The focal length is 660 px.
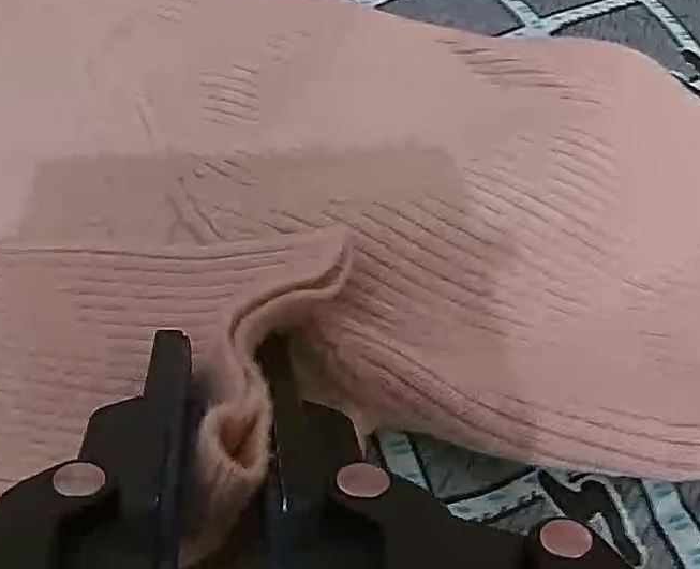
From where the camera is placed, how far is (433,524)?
0.077 m

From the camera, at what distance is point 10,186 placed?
0.159m

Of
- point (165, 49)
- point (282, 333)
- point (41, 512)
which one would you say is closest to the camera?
point (41, 512)

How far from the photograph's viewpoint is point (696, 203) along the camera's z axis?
138 millimetres

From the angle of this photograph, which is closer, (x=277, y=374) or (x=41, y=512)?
(x=41, y=512)

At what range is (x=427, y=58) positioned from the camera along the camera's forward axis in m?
0.170

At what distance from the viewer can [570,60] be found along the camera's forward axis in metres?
0.158

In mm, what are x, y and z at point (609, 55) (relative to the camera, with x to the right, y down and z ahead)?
(70, -56, 157)

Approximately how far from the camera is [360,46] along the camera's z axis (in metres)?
0.176

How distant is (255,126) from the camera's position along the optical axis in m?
0.163

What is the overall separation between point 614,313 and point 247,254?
7.4 cm

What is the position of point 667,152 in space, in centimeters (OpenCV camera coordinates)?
(7.6, -2.8, 14.2)

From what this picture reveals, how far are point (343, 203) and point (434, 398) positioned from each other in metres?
0.049

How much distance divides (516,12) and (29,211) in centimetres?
15.3

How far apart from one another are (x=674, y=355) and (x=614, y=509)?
1.26 inches

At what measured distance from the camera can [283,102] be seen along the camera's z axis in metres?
0.167

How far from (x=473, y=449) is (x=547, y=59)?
0.337 feet

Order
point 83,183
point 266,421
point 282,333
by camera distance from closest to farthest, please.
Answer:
point 266,421
point 282,333
point 83,183

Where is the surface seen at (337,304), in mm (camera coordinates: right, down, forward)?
(-2, 4, 127)

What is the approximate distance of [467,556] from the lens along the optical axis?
74 mm

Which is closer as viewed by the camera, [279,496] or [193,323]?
[279,496]

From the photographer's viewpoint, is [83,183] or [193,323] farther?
[83,183]

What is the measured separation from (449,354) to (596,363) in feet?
0.092
